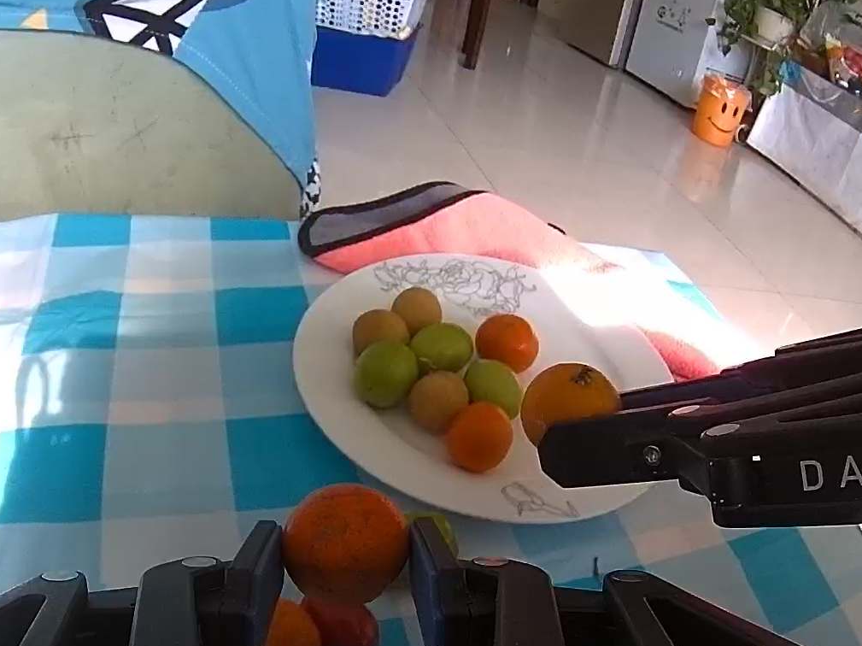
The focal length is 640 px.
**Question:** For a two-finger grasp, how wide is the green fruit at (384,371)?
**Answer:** 2.8 cm

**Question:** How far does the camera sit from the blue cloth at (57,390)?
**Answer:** 30.0 cm

